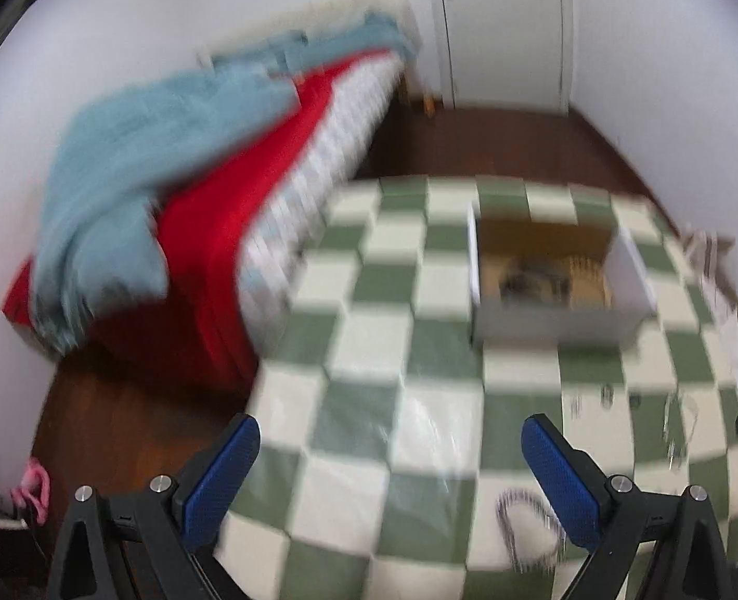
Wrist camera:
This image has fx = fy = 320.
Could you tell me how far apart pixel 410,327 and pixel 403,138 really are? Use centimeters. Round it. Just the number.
163
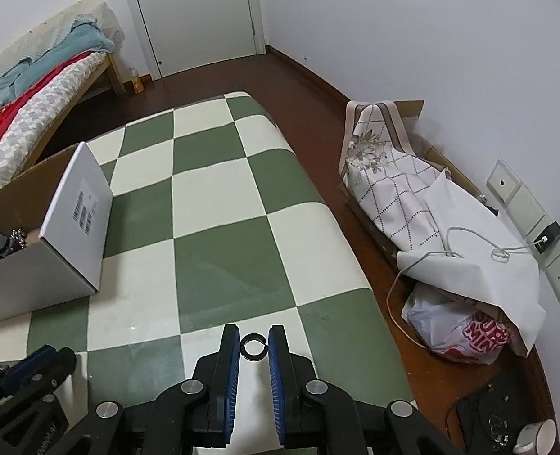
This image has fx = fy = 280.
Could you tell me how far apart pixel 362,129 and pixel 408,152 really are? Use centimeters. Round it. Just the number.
18
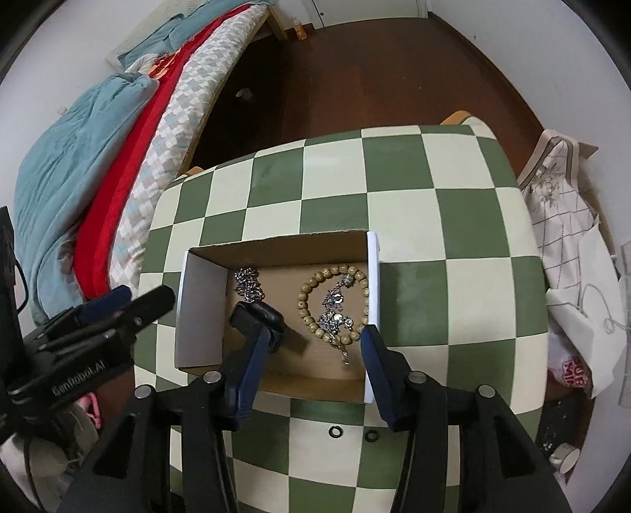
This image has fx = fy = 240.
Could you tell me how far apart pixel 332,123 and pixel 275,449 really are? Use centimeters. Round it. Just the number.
104
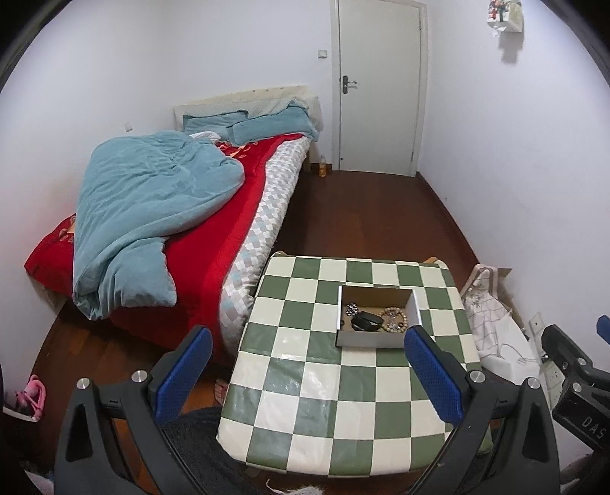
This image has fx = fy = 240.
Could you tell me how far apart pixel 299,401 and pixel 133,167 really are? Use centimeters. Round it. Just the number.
110
